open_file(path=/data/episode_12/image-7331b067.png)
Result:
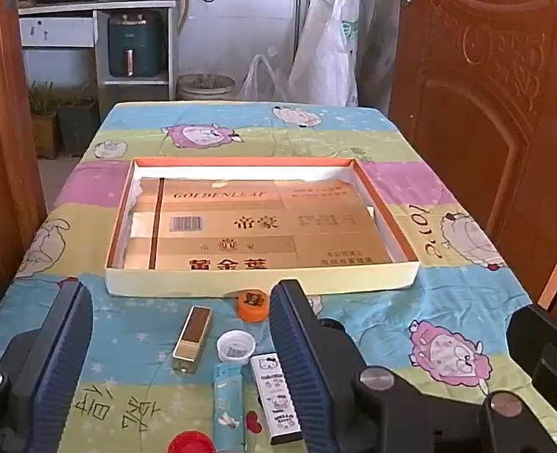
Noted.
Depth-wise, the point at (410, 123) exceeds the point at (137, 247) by 803 millimeters.
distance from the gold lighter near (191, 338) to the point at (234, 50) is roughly 2163 millimeters
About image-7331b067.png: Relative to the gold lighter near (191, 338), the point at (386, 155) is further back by 378 millimeters.
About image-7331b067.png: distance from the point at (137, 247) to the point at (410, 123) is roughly 1017 millimeters
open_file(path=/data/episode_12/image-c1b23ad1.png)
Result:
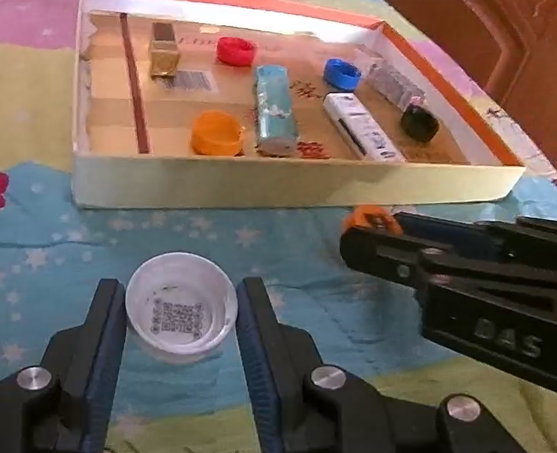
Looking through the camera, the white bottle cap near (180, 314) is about 120 millimeters away.
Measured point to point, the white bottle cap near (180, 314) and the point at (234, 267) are 84 millimeters apart.
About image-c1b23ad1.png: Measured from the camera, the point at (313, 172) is 224 millimeters away.
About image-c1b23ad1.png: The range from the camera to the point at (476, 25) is 766 millimeters.
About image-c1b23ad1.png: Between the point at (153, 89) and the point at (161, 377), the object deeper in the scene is the point at (153, 89).
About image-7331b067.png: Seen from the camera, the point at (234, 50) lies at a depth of 2260 millimeters.
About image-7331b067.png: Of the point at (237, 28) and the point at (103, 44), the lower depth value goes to the point at (103, 44).
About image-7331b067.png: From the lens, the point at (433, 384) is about 351 millimeters away.
